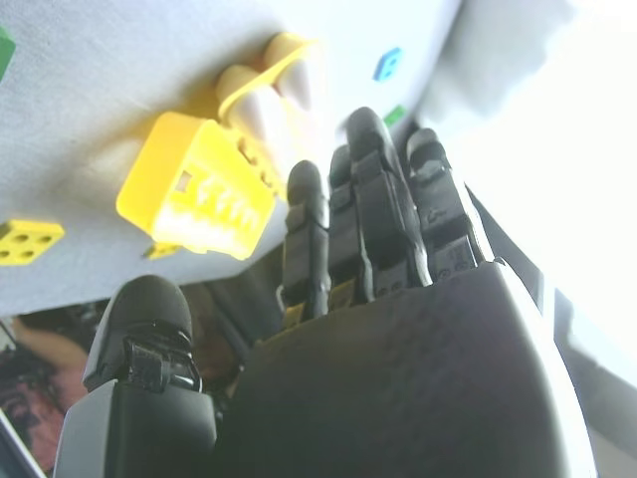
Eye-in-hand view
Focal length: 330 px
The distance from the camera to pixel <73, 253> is 289mm.
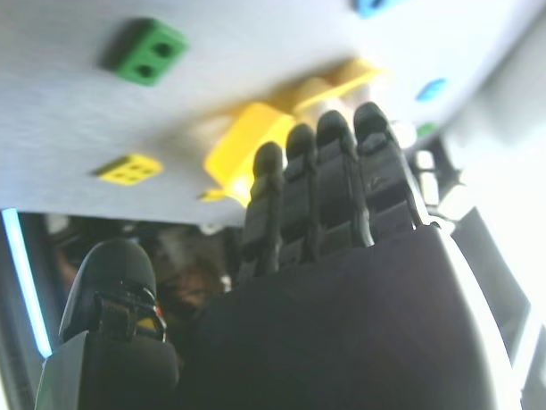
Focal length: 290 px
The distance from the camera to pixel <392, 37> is 270mm.
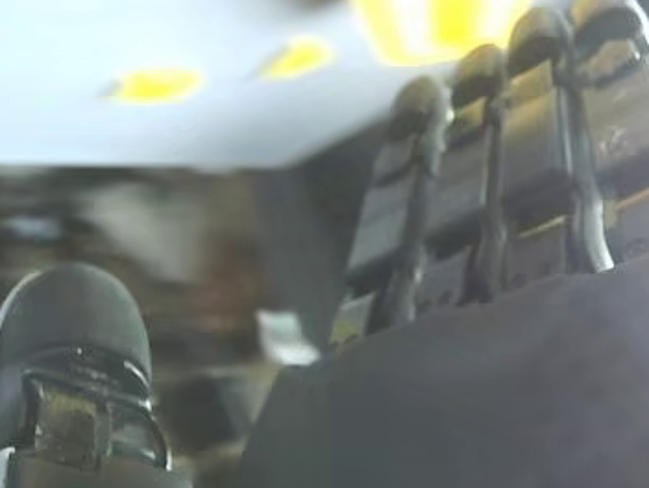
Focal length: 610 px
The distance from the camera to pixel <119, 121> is 430mm.
